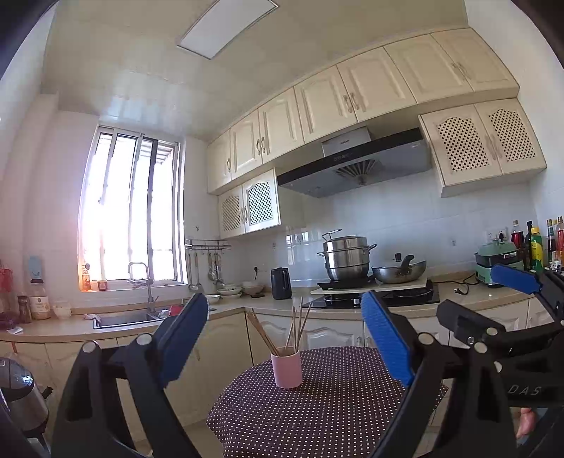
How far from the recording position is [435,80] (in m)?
0.726

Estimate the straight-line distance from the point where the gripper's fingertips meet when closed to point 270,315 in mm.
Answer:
1195

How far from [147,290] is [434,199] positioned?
204.5cm

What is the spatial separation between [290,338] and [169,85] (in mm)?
1715

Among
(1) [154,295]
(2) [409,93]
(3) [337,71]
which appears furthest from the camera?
(1) [154,295]

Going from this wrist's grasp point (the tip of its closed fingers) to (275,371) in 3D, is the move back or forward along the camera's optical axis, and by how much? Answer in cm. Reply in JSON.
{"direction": "forward", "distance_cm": 38.9}

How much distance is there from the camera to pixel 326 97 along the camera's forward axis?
117.5cm

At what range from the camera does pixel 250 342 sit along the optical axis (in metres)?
1.359

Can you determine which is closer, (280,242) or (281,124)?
(281,124)

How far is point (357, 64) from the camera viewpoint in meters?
1.012

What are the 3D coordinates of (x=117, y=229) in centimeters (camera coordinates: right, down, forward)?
(-130.2, -4.6, 134.4)

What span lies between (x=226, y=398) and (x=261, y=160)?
146.9 centimetres

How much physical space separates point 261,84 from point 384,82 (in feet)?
2.970

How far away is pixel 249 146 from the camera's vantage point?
5.323ft

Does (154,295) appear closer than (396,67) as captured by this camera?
No

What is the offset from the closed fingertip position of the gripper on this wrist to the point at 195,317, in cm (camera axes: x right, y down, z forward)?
(-4.6, 0.9, -2.8)

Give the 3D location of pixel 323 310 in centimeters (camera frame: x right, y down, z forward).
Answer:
(20.8, 38.8, 106.2)

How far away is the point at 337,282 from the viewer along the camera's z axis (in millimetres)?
1185

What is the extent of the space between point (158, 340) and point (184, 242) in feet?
5.954

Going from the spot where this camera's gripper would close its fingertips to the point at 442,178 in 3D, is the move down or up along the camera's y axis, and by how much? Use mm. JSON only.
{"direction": "up", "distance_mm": 327}

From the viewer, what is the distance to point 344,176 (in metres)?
1.292

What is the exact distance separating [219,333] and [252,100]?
5.738 ft

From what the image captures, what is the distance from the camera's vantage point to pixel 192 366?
3.255 ft

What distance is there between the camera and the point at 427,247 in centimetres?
117.8

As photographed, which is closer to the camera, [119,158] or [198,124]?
[119,158]

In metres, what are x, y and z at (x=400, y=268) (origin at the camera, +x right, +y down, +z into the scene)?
(0.555, 0.157, 0.915)

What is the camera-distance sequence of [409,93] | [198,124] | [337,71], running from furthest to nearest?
[198,124]
[337,71]
[409,93]
